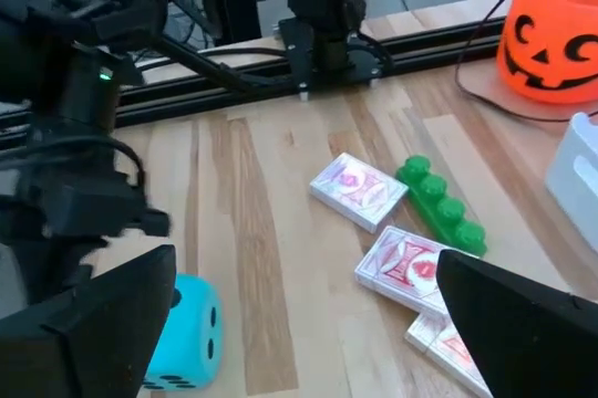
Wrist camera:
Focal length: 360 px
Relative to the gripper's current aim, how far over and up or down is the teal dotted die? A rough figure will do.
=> Left by 82 millimetres; down by 160 millimetres
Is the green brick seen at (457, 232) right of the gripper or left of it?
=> Right
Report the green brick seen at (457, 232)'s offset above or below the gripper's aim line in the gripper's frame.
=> Down by 94 millimetres
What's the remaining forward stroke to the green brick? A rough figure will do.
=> 217 millimetres
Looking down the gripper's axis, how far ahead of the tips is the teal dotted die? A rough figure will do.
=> 114 millimetres
